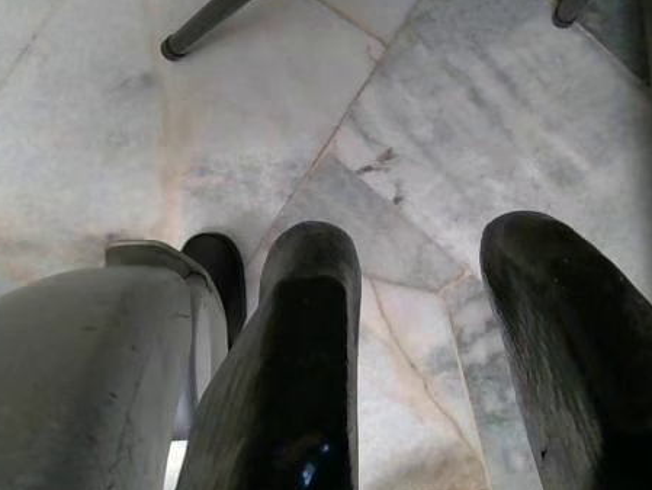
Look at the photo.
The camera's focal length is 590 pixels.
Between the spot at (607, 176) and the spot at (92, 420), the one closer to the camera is the spot at (92, 420).
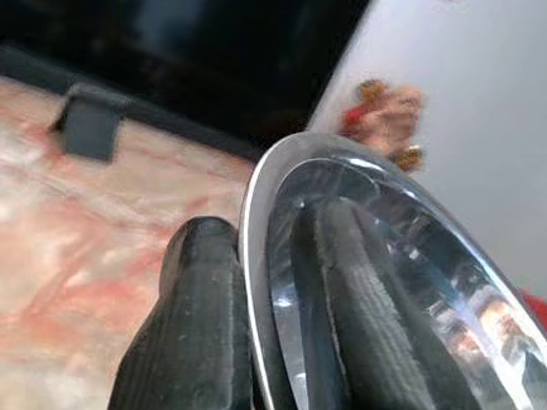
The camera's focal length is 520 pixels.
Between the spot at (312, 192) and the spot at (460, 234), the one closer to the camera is the spot at (312, 192).
